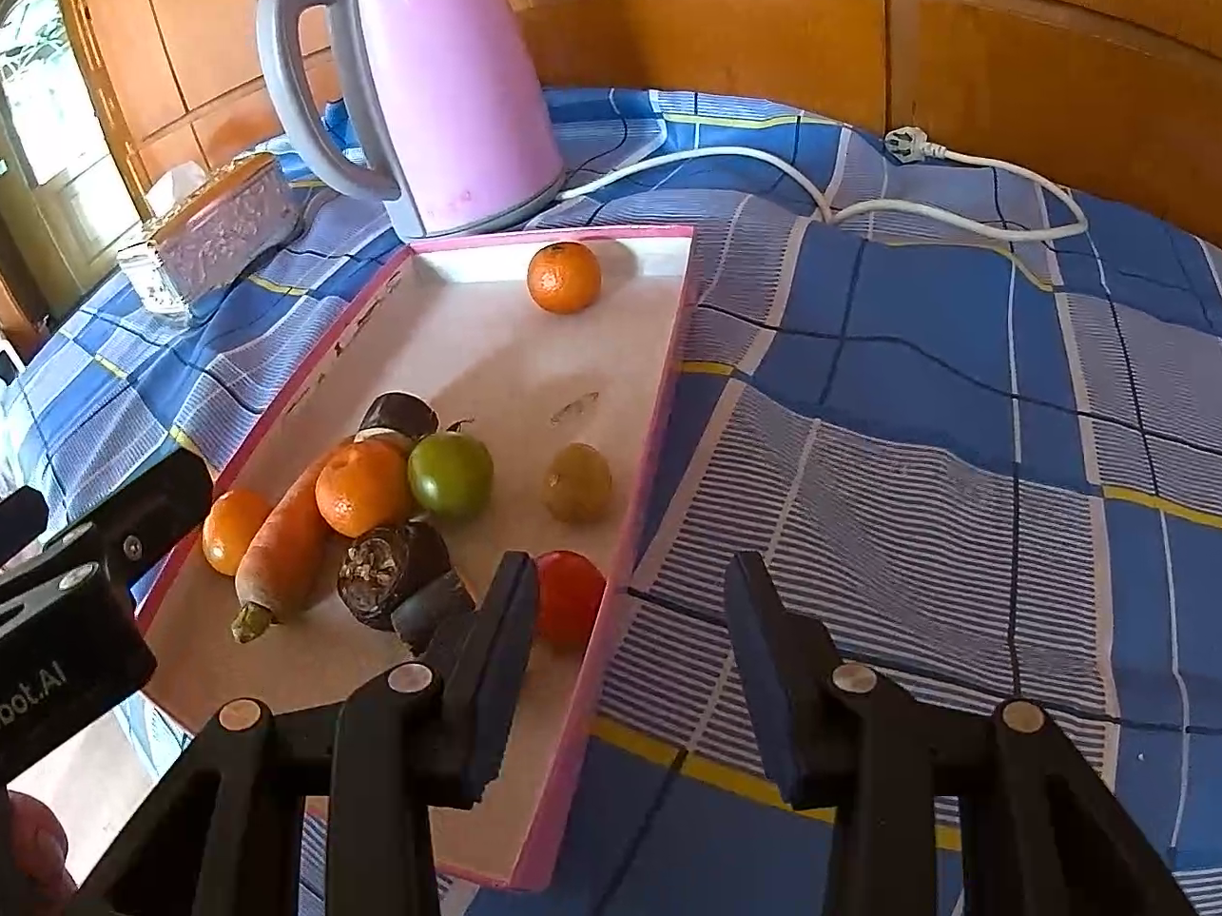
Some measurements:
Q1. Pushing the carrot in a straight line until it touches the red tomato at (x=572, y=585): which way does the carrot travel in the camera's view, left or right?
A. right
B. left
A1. A

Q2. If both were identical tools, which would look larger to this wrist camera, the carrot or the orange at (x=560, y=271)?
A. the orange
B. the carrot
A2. B

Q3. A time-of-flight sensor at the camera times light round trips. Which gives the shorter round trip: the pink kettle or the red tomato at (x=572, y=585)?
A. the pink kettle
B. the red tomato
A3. B

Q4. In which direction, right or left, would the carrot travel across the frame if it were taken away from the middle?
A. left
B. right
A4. A

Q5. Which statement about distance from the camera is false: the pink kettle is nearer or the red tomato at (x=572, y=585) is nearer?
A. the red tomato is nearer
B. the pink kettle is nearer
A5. B

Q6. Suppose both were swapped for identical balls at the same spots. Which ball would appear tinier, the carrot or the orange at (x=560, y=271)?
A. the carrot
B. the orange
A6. B

